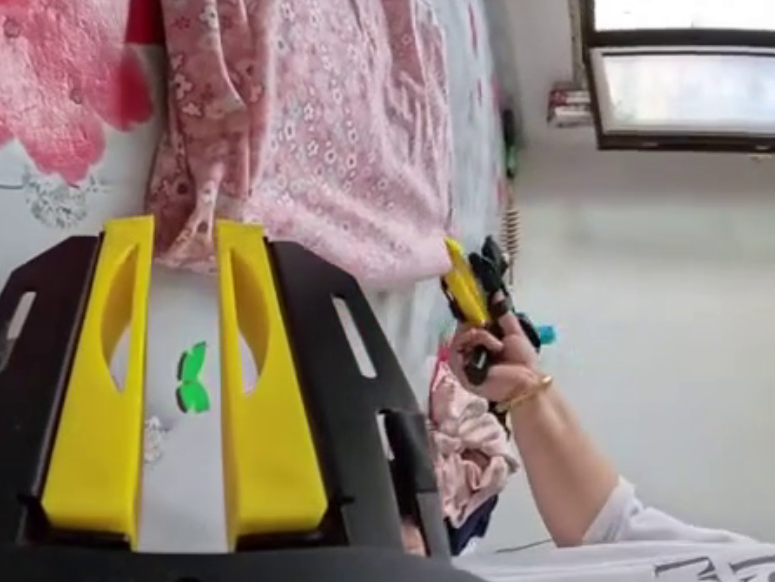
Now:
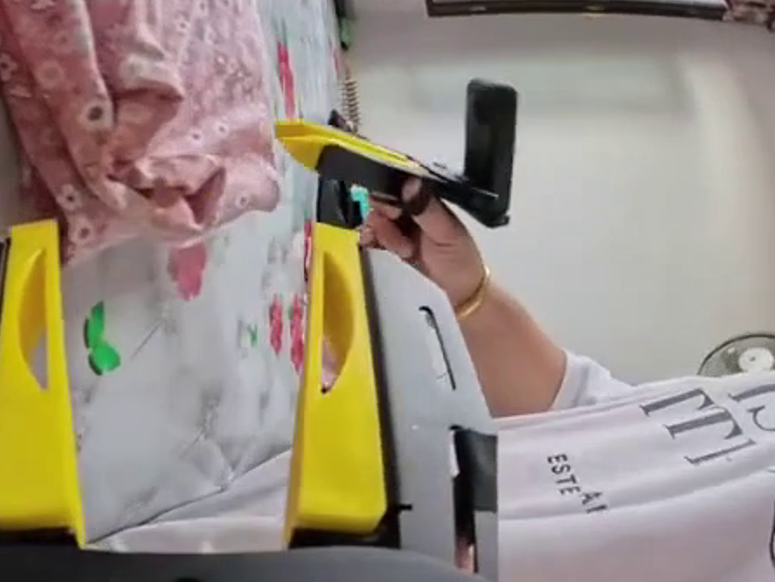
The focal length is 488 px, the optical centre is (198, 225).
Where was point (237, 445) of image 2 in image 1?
hidden
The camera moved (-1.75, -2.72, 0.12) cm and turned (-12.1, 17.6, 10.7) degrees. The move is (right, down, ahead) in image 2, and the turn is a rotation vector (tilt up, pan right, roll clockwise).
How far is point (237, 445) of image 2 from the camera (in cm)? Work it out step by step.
In image 1: hidden, so can't triangulate
Estimated depth ≈ 45.0 cm
